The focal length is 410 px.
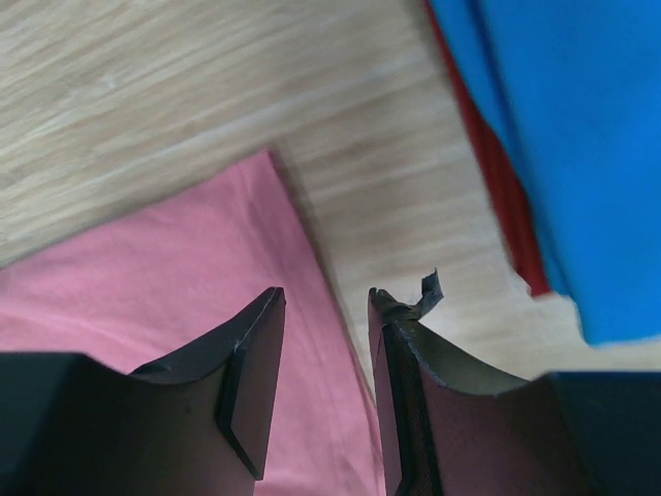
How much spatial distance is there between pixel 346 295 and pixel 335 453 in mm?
91

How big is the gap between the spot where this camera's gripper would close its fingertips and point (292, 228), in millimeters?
31

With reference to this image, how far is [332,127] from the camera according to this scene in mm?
144

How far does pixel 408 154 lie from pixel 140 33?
0.106 meters

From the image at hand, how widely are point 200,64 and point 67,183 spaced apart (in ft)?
0.273

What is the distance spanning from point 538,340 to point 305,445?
0.124 meters

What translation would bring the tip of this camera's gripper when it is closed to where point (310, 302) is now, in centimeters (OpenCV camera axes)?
(-0.6, 0.5, 2.3)

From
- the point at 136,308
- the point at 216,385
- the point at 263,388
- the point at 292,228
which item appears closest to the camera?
the point at 216,385

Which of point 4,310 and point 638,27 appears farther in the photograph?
point 4,310

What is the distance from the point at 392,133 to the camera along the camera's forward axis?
0.141 meters

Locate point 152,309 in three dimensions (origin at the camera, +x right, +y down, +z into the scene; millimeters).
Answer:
(-85, 29, 190)

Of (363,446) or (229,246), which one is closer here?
(229,246)

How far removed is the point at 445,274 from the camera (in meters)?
0.156

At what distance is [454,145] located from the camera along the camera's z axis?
138 millimetres

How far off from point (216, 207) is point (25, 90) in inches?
3.56

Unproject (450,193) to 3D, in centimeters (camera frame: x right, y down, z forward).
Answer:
(4.3, -1.9, 14.5)

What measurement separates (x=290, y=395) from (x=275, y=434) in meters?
0.029

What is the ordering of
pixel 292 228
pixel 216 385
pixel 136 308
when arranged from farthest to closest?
1. pixel 136 308
2. pixel 292 228
3. pixel 216 385

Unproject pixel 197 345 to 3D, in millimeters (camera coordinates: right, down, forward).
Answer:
(-29, 21, 88)

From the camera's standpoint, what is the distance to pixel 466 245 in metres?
0.151

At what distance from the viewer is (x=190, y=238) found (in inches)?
6.77

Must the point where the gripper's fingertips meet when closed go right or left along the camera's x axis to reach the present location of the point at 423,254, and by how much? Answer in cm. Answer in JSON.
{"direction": "right", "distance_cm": 3.8}

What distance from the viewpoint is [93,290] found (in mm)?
194

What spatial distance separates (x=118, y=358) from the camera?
0.678 feet

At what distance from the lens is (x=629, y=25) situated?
80mm

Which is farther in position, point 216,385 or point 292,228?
point 292,228

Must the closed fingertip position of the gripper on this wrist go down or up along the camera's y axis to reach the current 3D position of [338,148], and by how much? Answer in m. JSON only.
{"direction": "up", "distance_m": 0.054}
